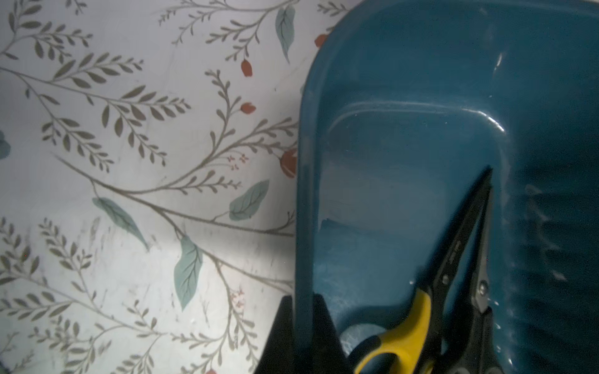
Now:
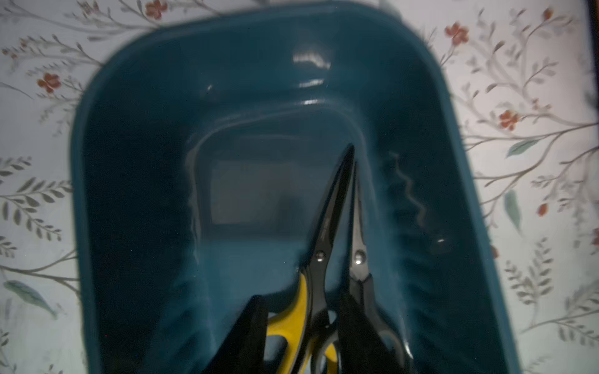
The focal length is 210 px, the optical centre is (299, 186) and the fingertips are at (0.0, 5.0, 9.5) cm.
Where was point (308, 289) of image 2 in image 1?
[431, 311]
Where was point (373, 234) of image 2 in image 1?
[494, 265]
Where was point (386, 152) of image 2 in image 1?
[525, 185]
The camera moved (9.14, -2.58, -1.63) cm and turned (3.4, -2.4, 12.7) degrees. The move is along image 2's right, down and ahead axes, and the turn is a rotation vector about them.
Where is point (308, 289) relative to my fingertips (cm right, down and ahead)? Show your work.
Same point in image 1: (431, 311)
Lens distortion: small
Corrected for the turn = (431, 311) rotated by (-3.4, 2.4, -12.7) degrees = (476, 297)
Shift in x = 476 - 308 = 168 px
Pixels from centre = 476 - 299 = 177 px
Depth = (focal length * move right - pixels from centre * move ahead) / shift = (210 * 9.14 - 177 * (-1.63)) / 168 = (1919.4 - (-288.51)) / 168 = 2207.91 / 168 = 13.1 cm
Right of the camera: about 0.6 cm
Down from the camera: about 6.0 cm
From the fingertips = (right, down, depth) - fingertips = (0.6, 6.0, 13.1) - (0.0, 5.0, 9.5) = (0.6, 1.0, 3.6) cm
Between the fingers? no
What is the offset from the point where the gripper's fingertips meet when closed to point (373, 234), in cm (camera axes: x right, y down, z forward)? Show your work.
Same point in image 1: (494, 265)
Lens distortion: small
Corrected for the turn = (494, 265) rotated by (-3.4, 2.4, -12.7) degrees = (530, 234)
Shift in x = 530 - 373 = 157 px
Pixels from centre = 530 - 299 = 231 px
Depth = (focal length * move right - pixels from centre * move ahead) / shift = (210 * 9.14 - 231 * (-1.63)) / 157 = (1919.4 - (-376.53)) / 157 = 2295.93 / 157 = 14.6 cm
Right of the camera = (x - centre x) * depth / focal length = (373 - 299) * 14.6 / 210 = 5.1 cm
Down from the camera = (y - centre y) * depth / focal length = (234 - 186) * 14.6 / 210 = 3.3 cm
From the fingertips = (right, down, depth) - fingertips = (5.1, 3.3, 14.6) - (0.0, 5.0, 9.5) = (5.1, -1.7, 5.1) cm
Between the fingers? no
